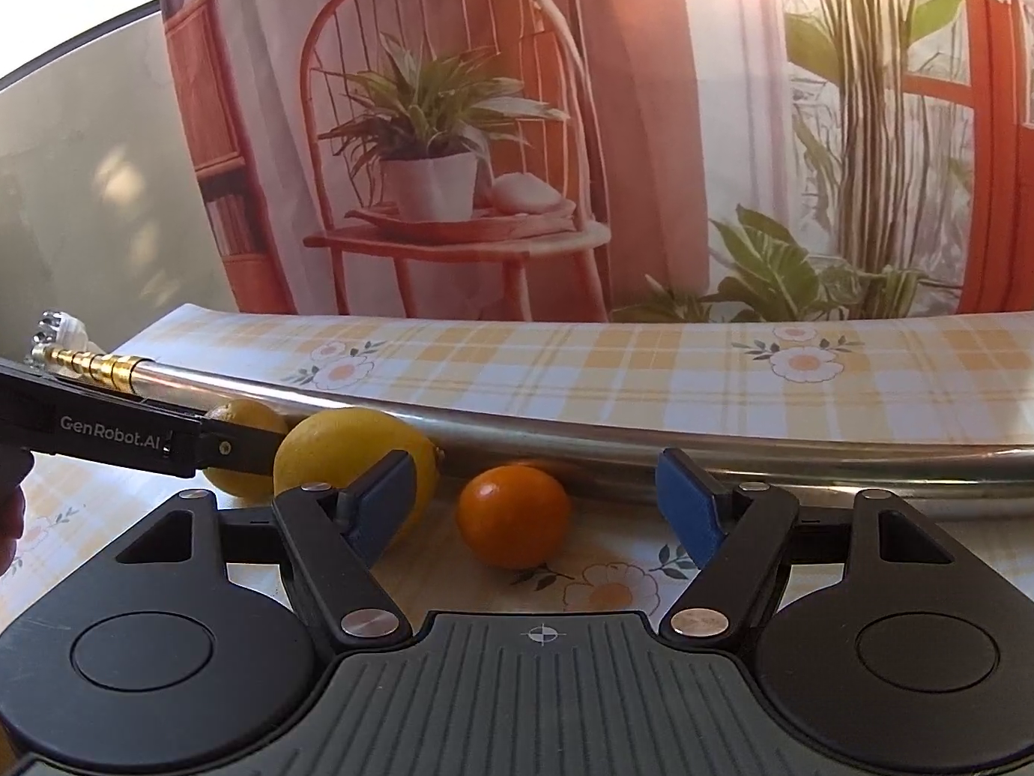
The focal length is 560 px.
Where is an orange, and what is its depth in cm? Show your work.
Pixel: (514, 512)
Edges: (457, 508), (568, 525)
Apparent span = √((568 - 457)² + (525 - 508)²) = 112 px
Physical span ≈ 3.8 cm
Distance from the camera = focal length · physical span / apparent span = 560 · 3.8 / 112 = 19.0 cm
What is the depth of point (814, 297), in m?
0.53
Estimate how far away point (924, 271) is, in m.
0.46
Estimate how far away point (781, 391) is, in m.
0.25
